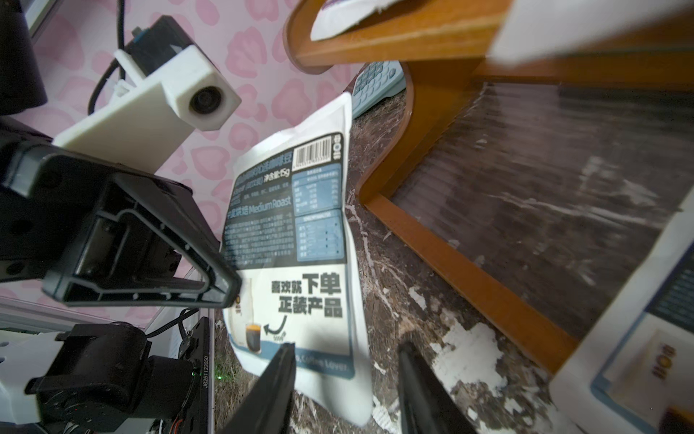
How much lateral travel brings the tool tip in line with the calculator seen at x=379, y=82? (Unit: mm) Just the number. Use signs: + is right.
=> +51
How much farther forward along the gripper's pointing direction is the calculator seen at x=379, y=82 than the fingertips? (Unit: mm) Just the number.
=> 363
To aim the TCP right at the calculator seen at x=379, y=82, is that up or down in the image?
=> up
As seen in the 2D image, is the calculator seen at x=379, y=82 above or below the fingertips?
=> above
